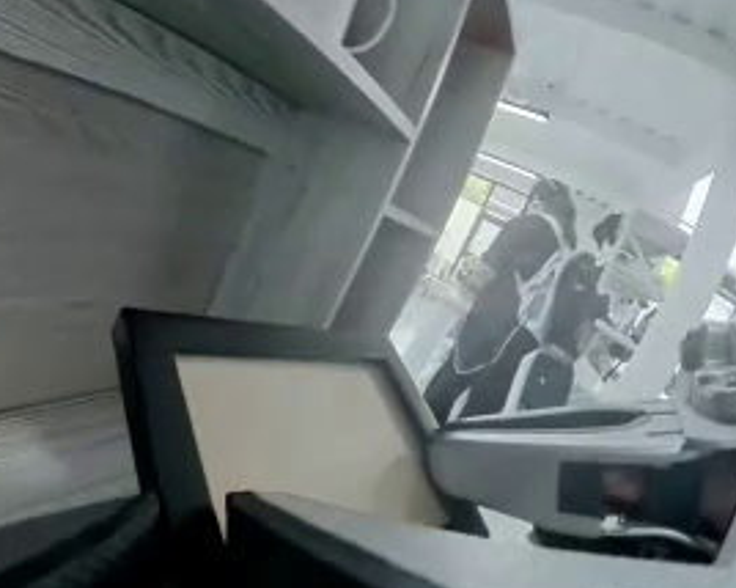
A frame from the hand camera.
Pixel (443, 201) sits 61 centimeters from the camera.
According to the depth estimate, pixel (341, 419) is 15 centimeters from the camera.
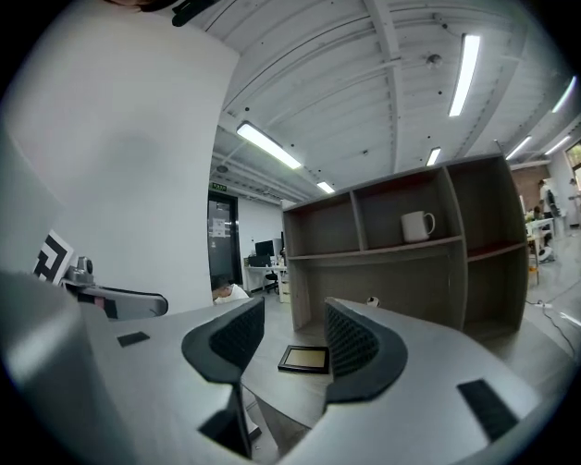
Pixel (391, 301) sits 45 centimeters from the camera.
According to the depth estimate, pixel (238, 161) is 260 centimeters from the camera.
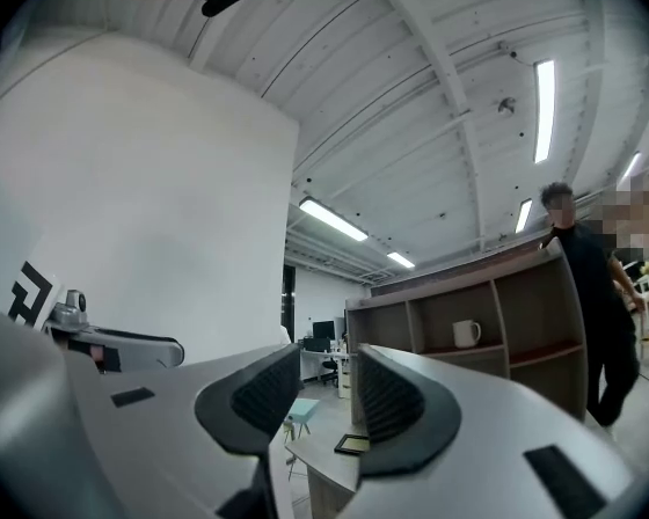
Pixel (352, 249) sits 408 centimeters from the camera.
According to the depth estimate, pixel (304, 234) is 318 centimeters from the camera.
